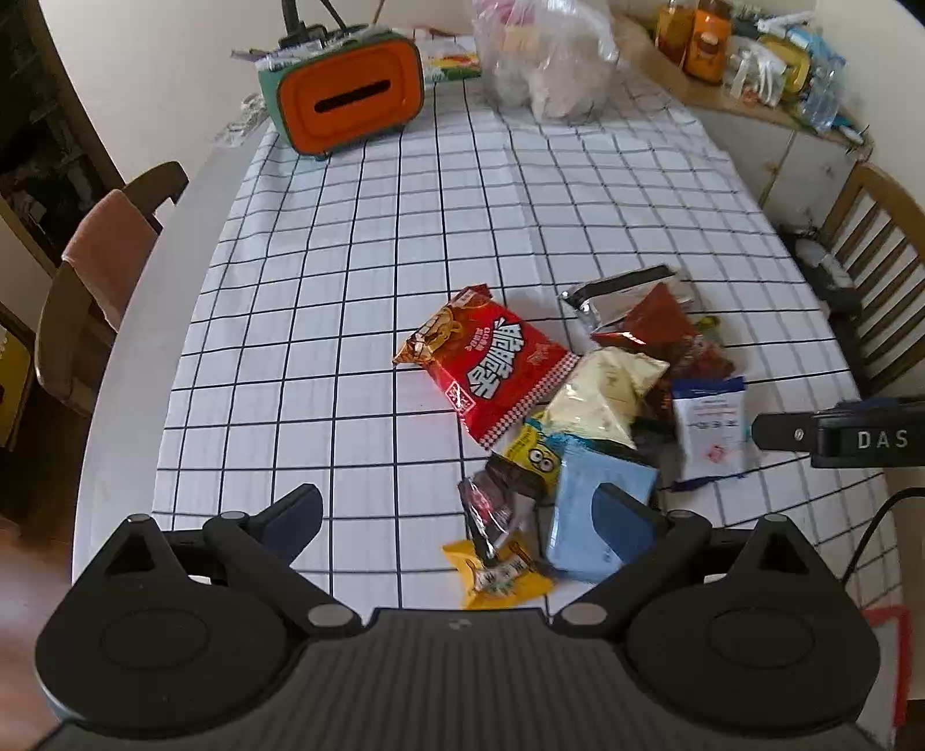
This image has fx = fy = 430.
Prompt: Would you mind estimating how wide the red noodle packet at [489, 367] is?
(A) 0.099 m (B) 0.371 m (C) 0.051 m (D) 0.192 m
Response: (A)

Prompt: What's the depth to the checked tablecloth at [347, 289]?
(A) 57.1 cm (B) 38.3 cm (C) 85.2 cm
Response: (B)

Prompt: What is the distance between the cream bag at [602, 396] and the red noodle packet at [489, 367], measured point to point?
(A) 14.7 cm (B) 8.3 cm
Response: (B)

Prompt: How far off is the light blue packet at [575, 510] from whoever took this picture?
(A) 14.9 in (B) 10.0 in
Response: (B)

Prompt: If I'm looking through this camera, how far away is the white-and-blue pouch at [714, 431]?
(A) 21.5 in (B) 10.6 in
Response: (B)

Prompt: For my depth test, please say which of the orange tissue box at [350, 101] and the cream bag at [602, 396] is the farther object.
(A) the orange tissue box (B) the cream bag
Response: (A)

